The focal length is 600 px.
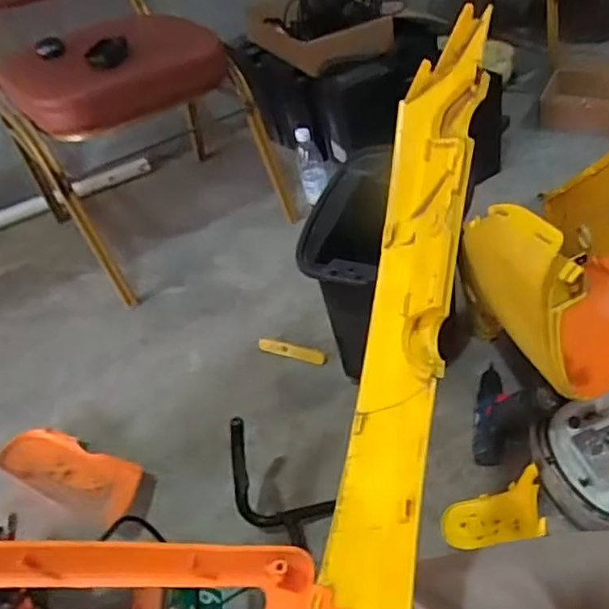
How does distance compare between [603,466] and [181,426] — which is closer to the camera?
[603,466]

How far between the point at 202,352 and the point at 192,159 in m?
0.777

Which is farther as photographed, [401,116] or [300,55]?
[300,55]

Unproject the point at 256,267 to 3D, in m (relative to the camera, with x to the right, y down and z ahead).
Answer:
(-0.107, -0.094, 1.669)

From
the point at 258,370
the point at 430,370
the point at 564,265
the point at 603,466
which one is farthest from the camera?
the point at 258,370

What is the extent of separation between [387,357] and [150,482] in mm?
840

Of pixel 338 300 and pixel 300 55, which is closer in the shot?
pixel 338 300

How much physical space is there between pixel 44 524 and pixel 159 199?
3.481 ft

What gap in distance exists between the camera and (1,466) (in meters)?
1.163

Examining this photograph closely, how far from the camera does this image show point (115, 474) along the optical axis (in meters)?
1.108

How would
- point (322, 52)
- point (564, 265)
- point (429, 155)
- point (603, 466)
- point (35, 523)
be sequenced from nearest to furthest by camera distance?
point (429, 155) → point (564, 265) → point (603, 466) → point (35, 523) → point (322, 52)

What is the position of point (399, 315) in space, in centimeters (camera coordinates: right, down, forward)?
(5.9, 0.7, 35.5)

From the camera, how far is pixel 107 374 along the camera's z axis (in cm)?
136.8

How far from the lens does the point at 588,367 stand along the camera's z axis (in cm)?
85.1

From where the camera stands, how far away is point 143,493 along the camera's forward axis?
3.572ft

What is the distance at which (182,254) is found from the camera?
1646 millimetres

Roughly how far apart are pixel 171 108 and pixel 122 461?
0.865m

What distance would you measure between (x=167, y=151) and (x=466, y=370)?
4.143 feet

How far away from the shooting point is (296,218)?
177.4 cm

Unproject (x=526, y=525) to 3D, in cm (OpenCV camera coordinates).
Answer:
(33.8, 33.8, 83.6)

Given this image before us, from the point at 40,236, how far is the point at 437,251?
187.3cm

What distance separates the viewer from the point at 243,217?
67.88 inches

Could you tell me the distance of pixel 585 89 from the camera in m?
1.988
